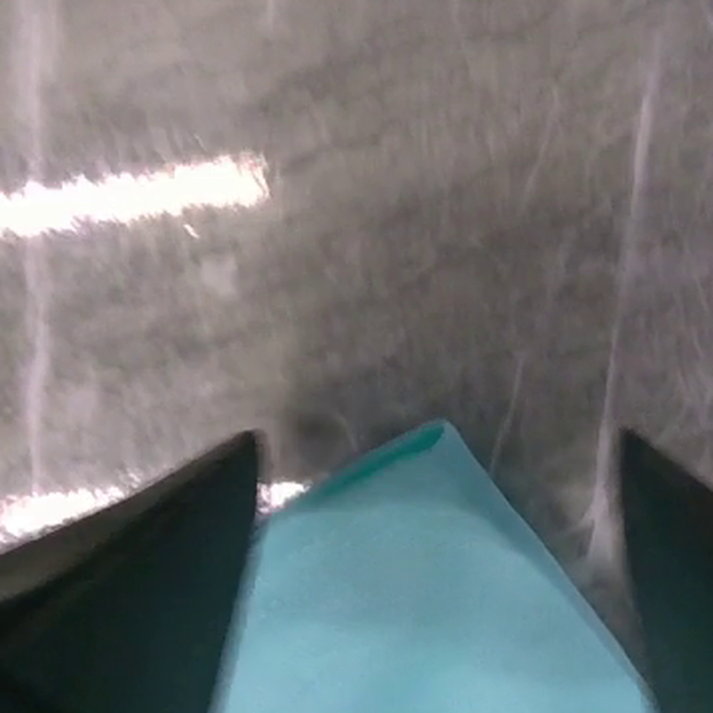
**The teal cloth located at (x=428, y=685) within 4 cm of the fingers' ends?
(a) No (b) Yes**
a

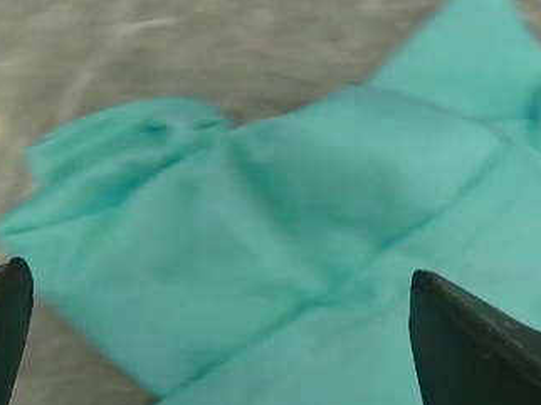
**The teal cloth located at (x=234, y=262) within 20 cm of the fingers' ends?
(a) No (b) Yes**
b

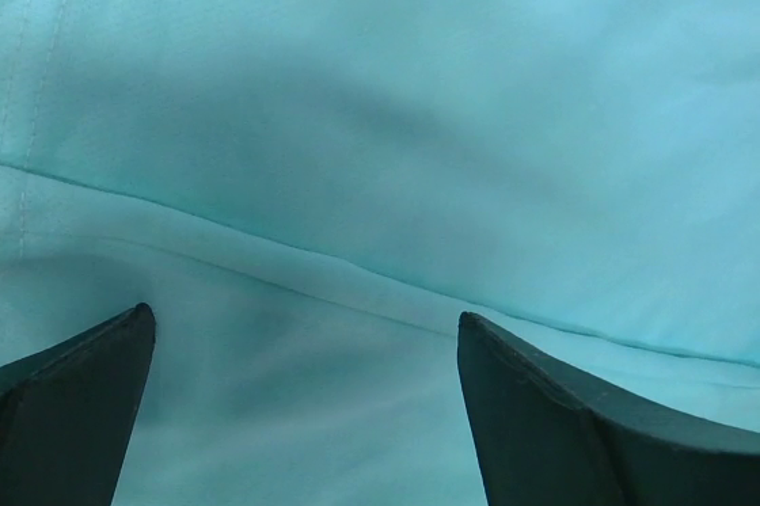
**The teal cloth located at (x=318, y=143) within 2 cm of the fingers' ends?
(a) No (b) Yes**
a

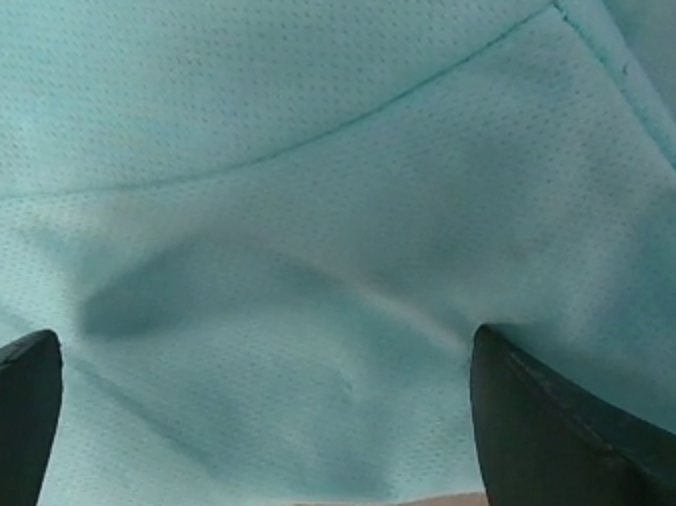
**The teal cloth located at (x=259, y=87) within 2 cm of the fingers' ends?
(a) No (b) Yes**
a

